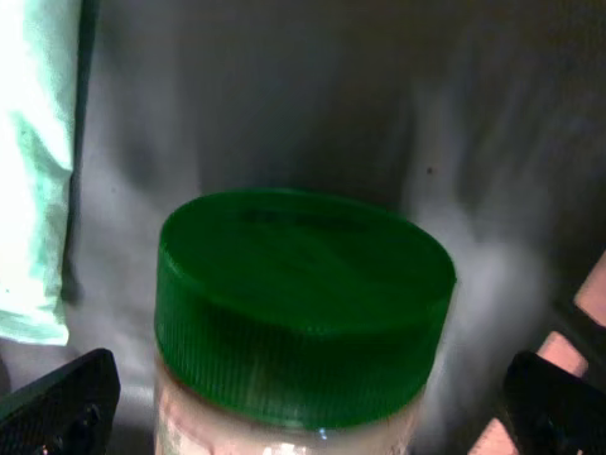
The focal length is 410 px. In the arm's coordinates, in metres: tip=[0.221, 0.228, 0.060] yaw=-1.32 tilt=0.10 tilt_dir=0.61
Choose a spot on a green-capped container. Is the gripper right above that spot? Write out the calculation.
Green-capped container: pixel (307, 279)
Where the gripper would land: (304, 373)
Gap right in the image: about 0.001 m
Gap up in the image: about 0.028 m
Image right, in the arm's axes = (cos(yaw), sin(yaw)) = (cos(-1.32), sin(-1.32)) = (0.248, -0.969)
Image up, in the arm's axes = (-sin(yaw), cos(yaw)) = (0.969, 0.248)
Move = gap right * image right + gap up * image up = 0.001 * (0.248, -0.969) + 0.028 * (0.969, 0.248) = (0.027, 0.006) m
New position = tip + move = (0.221, 0.228) + (0.027, 0.006) = (0.248, 0.234) m
Distance to move = sqrt(0.027^2 + 0.006^2) = 0.028 m
Lined up (within 0.02 m)? 0.028 >= 0.02, so no
